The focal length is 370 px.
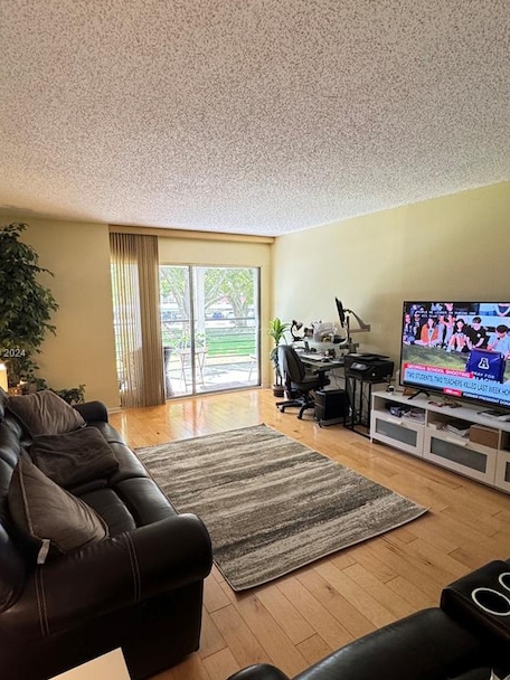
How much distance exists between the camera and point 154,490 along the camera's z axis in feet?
6.61

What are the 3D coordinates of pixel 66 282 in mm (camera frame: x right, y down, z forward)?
(-2234, -668, 4286)

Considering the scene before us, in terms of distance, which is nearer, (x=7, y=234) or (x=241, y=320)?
(x=7, y=234)

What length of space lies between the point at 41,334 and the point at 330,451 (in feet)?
10.3

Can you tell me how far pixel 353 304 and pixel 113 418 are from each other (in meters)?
3.26

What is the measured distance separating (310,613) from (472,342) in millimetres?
2384

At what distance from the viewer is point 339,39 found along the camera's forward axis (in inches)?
54.2

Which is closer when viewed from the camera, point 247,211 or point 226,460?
point 226,460

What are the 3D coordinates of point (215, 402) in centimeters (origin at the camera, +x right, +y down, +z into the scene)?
(-59, 91, 529)

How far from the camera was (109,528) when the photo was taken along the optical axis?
5.42 ft

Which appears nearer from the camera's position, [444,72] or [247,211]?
[444,72]

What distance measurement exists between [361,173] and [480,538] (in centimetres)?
260

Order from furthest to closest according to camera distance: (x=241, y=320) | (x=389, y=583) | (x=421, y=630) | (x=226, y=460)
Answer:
(x=241, y=320) > (x=226, y=460) > (x=389, y=583) > (x=421, y=630)

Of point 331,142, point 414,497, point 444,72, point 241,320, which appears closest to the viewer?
point 444,72

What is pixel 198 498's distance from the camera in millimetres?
2681

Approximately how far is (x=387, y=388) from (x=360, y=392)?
16.3 inches

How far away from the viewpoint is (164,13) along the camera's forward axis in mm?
1215

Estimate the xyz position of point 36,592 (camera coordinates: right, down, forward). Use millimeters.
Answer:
(-692, 798, 1103)

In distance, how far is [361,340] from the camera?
14.7 feet

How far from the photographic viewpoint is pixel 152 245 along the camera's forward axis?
488 cm

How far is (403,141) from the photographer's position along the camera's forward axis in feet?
7.53

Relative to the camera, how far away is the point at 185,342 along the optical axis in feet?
17.9

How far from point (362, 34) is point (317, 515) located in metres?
2.52
